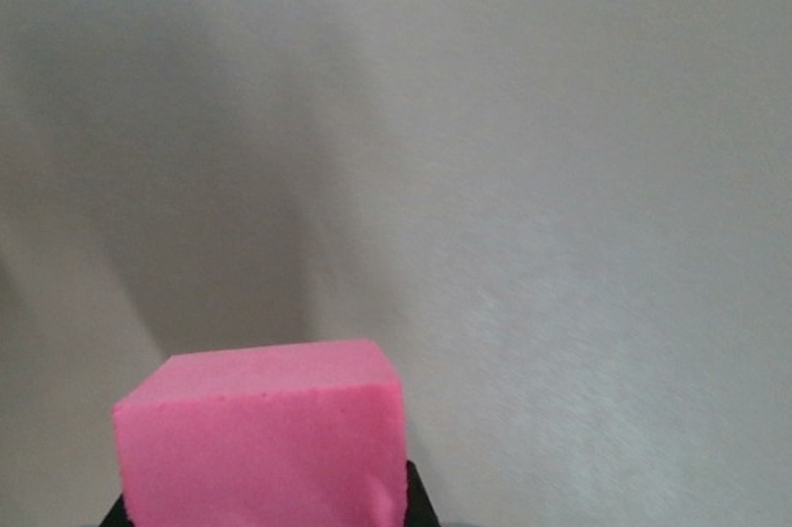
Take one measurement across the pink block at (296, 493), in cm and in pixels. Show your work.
Real size ≈ 5.8 cm
Opposite edges: (126, 506), (405, 486)
Size in the image = √((405 - 126)² + (506 - 486)²) = 280 px
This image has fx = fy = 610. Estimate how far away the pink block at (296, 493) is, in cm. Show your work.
Depth = focal length × real size / size in the image = 610 × 5.8 / 280 = 12.6 cm
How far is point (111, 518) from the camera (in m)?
0.13
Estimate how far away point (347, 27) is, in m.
0.23
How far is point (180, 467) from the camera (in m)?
0.12
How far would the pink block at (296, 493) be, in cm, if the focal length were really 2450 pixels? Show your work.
Depth = focal length × real size / size in the image = 2450 × 5.8 / 280 = 50.8 cm
